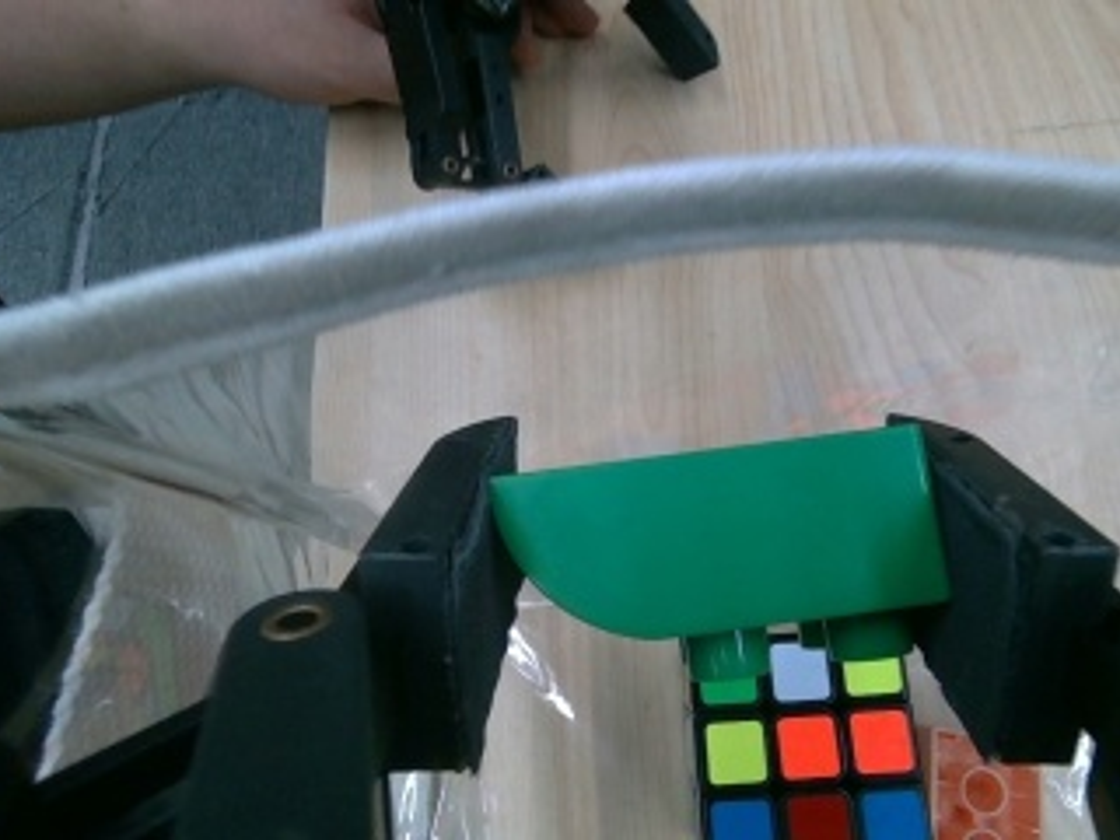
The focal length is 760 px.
Operator: How wide is the green block from the gripper's point of view?
Robot: Somewhere near 2.0 centimeters.
Operator: Can u tell how long the green block is
Robot: Roughly 4.6 centimeters.
Operator: How far from the camera would you say the puzzle cube is?
Robot: I'd estimate 18.8 centimeters.
Operator: Not the pixel distance, the real one: how far is the green block located at [719, 533] from the puzzle cube located at [803, 743]?
Robot: Around 12.9 centimeters.
